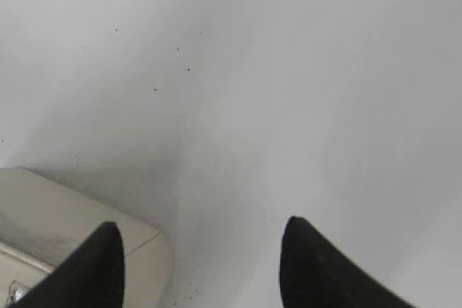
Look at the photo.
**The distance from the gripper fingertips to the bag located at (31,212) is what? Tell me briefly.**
From the fingertips, the distance to the bag located at (31,212) comes to 0.19 m.

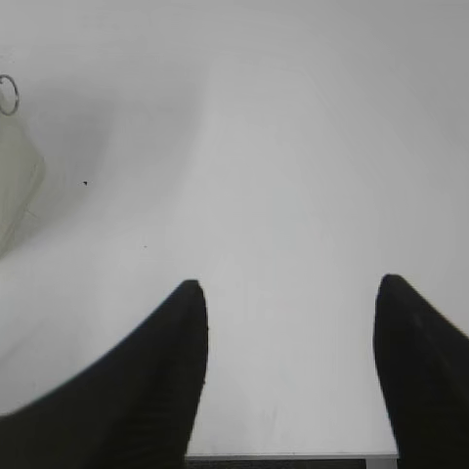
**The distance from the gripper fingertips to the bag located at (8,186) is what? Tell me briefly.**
From the fingertips, the distance to the bag located at (8,186) comes to 0.33 m.

